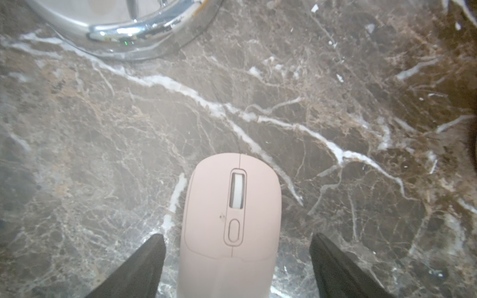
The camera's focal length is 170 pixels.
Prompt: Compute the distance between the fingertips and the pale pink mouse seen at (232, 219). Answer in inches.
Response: It measures 0.6 inches.

